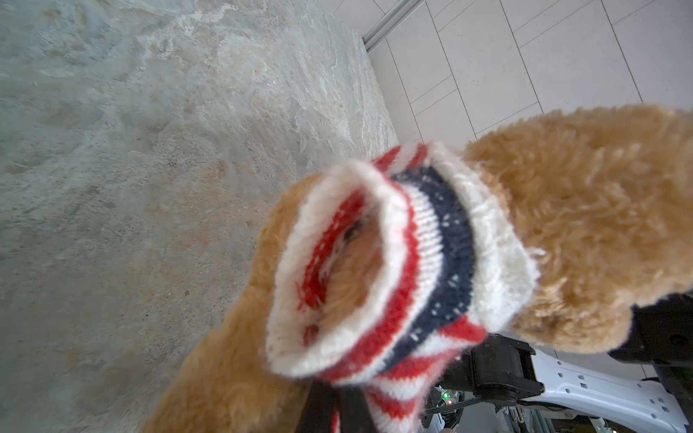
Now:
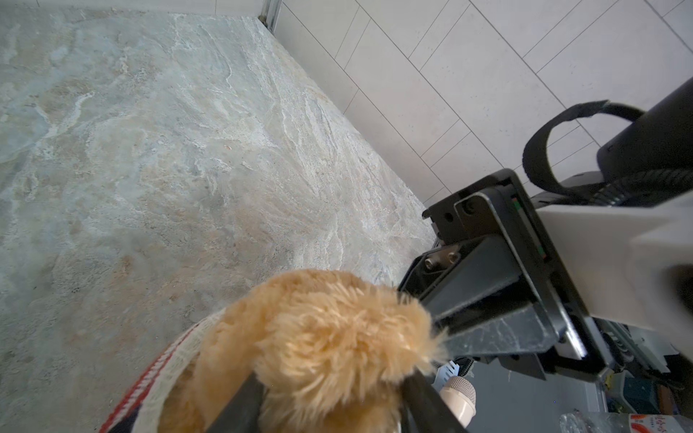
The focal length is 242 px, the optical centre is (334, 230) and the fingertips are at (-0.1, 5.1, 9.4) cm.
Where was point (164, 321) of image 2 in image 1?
[236, 241]
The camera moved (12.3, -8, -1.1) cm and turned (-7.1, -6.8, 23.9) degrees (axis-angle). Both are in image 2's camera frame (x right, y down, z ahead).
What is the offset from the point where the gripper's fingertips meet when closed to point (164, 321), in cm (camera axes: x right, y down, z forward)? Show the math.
Same point in image 1: (236, 241)
Lens distortion: small
Without the rotation = (236, 241) rotated by (7.1, 6.8, -23.9) degrees = (274, 243)
Disparity in x = 274 - 164 = 110 px
Pixels from centre = 274 - 334 = -60 px
Depth = (focal length × move right - pixels from centre × move ahead) / disparity = (242 × 12.3 - (-60) × (-1.1)) / 110 = (2976.6 - 66) / 110 = 2910.6 / 110 = 26.5 cm
Right of the camera ≈ -18.6 cm
Down from the camera ≈ 9.3 cm
Offset = (right, down, depth) - fingertips = (-18.6, 9.3, 26.5) - (-0.1, 5.1, 9.4) = (-18.5, 4.2, 17.1) cm
Would the fingertips close on that exact spot? no
